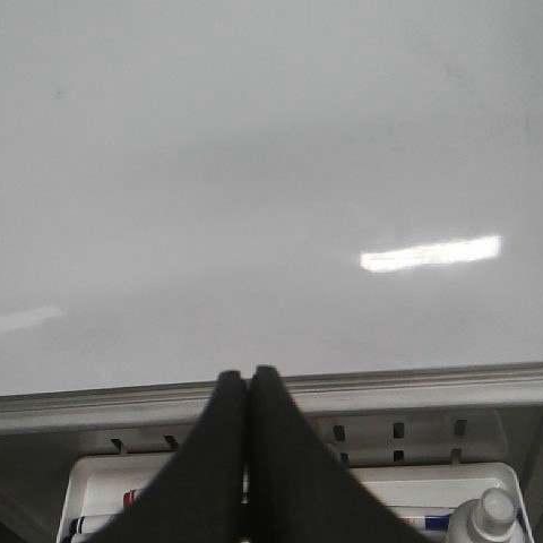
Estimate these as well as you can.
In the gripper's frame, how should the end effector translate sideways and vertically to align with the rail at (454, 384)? 0.093 metres to the right and 0.073 metres down
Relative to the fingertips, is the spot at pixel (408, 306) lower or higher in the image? higher
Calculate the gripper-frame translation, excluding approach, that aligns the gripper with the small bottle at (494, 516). 0.120 metres to the right and 0.145 metres down
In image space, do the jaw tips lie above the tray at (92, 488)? yes
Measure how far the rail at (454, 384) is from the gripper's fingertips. 0.169 metres
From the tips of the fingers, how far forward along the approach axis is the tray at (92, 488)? 0.243 metres
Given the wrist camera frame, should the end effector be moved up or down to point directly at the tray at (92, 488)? down
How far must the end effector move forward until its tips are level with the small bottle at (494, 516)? 0.114 metres
